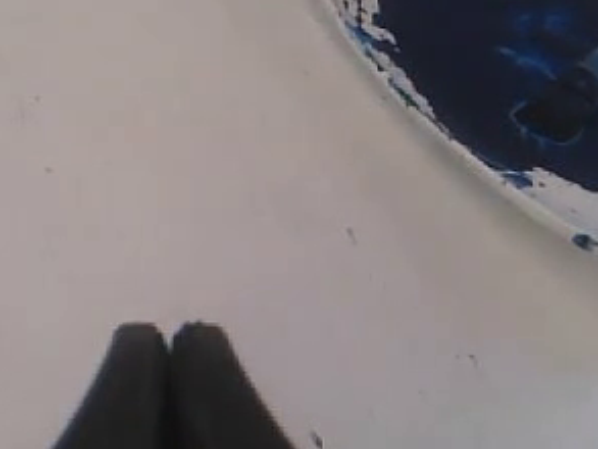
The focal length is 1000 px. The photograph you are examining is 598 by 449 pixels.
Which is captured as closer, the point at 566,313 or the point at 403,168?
the point at 566,313

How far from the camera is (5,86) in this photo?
1.123ft

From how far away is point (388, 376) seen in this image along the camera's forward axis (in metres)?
0.295

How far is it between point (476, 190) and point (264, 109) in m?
0.078

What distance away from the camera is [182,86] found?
1.189 feet

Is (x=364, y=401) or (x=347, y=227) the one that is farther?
(x=347, y=227)

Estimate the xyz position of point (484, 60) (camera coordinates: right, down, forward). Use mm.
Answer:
(71, -64, 400)

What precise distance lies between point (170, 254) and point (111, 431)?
21.8 cm

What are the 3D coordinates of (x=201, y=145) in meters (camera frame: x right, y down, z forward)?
(-0.033, -0.027, 0.344)

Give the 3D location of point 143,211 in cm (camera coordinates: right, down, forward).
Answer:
(-4.9, -0.4, 31.7)

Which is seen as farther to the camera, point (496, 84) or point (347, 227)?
point (496, 84)

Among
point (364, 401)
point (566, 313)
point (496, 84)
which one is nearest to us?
point (364, 401)

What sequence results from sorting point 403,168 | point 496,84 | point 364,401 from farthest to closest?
point 496,84 → point 403,168 → point 364,401

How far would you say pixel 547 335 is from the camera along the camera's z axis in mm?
319

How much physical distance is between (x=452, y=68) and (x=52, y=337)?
0.633 feet

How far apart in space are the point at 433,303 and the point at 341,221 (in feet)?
0.128

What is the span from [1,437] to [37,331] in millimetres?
34

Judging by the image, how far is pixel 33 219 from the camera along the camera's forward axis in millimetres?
305

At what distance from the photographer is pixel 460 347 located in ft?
1.013

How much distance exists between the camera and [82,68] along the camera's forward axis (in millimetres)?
358

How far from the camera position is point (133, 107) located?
34.9 centimetres

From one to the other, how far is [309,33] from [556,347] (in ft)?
0.510

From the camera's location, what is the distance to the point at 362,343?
301mm
